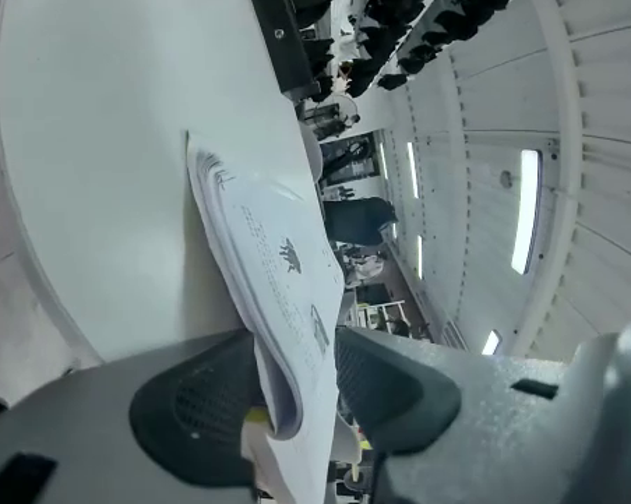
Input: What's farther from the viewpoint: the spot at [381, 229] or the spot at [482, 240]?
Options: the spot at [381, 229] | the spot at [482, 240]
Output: the spot at [482, 240]
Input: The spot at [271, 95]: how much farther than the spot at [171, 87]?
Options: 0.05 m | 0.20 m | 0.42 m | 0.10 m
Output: 0.20 m
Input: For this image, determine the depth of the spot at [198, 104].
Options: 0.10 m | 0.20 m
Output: 0.10 m
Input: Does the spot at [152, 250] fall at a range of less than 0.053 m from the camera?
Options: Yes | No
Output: No
